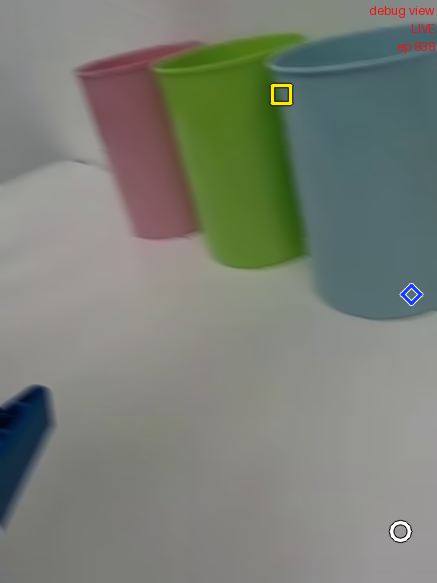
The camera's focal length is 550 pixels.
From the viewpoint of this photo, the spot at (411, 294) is 455mm away.
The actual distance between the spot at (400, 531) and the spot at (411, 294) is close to 205mm.
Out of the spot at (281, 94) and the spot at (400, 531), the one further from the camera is the spot at (281, 94).
